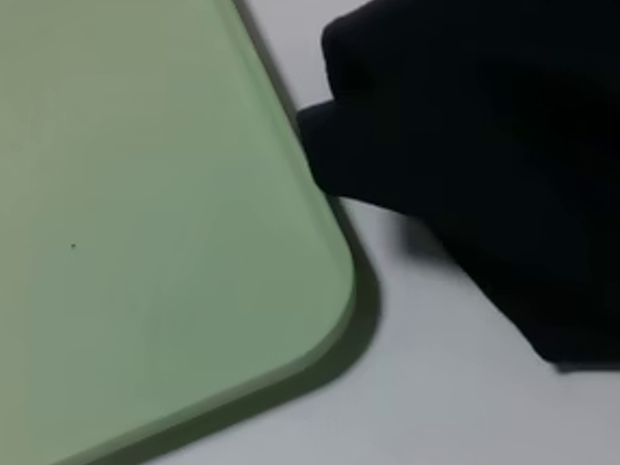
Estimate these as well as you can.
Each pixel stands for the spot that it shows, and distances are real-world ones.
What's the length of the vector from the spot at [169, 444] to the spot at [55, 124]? 135 millimetres
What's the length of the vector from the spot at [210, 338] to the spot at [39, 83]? 132 millimetres
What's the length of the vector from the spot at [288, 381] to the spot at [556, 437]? 84 millimetres
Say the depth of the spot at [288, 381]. 403 millimetres
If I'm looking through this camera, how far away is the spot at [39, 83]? 486 millimetres
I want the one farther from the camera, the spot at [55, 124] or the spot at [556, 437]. The spot at [55, 124]
